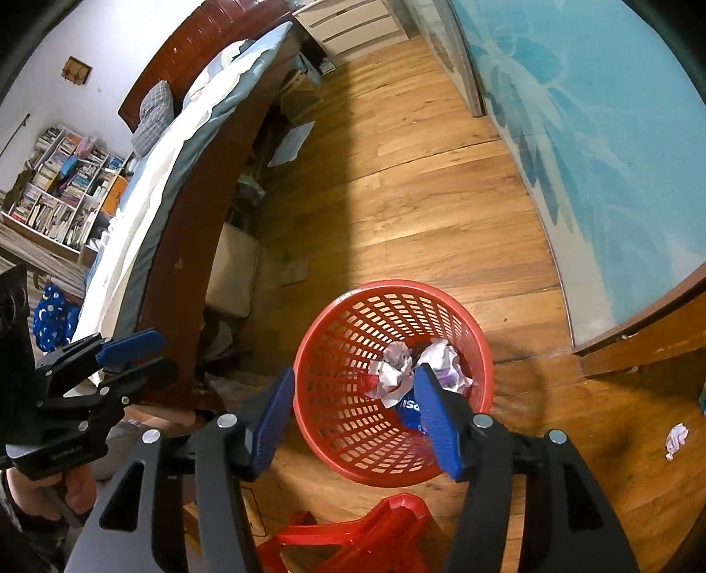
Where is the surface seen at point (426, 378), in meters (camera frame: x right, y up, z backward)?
(0.031, -0.033, -0.109)

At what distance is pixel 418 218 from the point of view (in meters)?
0.650

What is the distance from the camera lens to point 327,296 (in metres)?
0.717

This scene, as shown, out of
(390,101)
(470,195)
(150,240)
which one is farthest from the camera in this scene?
(390,101)

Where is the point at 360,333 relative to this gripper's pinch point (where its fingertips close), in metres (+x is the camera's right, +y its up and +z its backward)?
(0.011, -0.016, -0.323)

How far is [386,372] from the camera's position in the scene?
0.486 metres

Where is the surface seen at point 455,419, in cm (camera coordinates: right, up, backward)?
(3.4, -3.9, -7.9)

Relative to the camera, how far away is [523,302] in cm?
47.3

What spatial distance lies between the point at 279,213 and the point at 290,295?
36.0 centimetres

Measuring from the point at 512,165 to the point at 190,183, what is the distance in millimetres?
777

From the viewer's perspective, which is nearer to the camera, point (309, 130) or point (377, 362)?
point (377, 362)

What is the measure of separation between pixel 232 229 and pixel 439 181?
26.08 inches

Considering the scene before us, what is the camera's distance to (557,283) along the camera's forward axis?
443mm

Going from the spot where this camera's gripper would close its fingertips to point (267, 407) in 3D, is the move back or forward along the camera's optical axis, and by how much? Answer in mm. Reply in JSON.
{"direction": "back", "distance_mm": 40}

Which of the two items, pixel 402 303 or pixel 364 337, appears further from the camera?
pixel 364 337

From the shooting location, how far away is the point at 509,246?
1.693 ft

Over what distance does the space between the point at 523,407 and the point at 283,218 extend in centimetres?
91.9

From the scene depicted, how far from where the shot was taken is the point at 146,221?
13.93 inches

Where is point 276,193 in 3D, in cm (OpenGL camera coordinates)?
(-30.8, 43.7, -100.0)

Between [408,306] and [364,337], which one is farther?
[364,337]

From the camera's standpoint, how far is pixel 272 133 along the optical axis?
1.198 meters

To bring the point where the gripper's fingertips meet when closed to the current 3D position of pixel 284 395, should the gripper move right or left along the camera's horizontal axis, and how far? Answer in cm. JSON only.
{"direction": "left", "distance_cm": 2.9}

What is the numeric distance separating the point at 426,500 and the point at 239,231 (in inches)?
37.32

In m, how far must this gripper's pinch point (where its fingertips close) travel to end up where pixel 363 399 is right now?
0.396

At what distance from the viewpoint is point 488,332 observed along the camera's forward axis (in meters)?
0.495

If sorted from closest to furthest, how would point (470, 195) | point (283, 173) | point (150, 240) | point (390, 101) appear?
point (150, 240)
point (470, 195)
point (390, 101)
point (283, 173)

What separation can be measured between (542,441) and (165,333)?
0.525m
